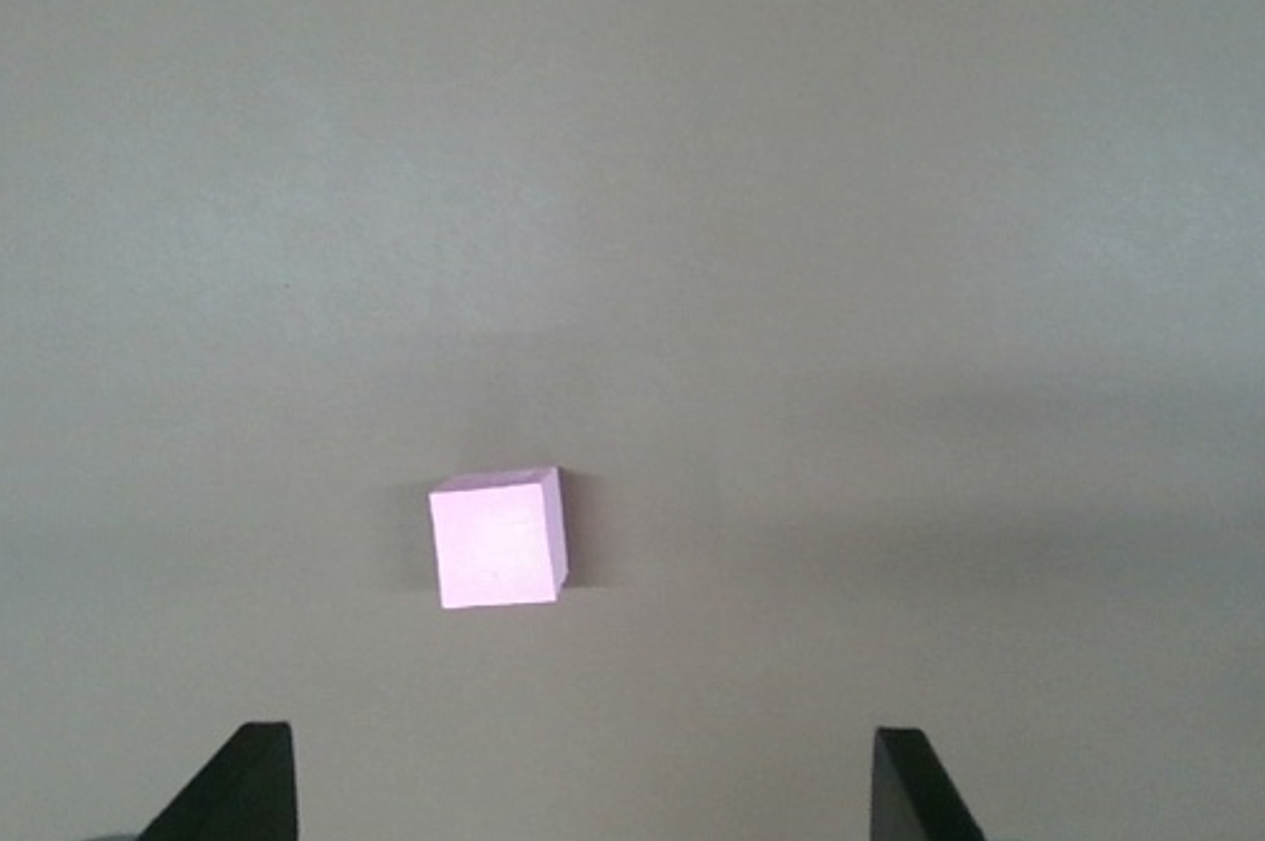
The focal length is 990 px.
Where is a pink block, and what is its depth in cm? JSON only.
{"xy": [498, 523], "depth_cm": 50.6}
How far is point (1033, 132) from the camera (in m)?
0.533
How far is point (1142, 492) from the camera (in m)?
0.552
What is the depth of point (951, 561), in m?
0.559
